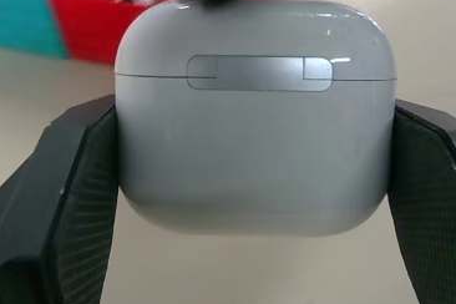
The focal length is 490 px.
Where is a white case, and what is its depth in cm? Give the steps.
Position in the image: (256, 118)
Edges: (117, 118), (393, 118)
Apparent size = 393 - 117 = 276 px
Real size: about 5.0 cm
Depth = focal length * real size / apparent size = 490 * 5.0 / 276 = 8.9 cm
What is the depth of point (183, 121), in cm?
8.7
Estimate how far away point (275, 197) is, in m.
0.086
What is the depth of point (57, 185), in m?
0.067
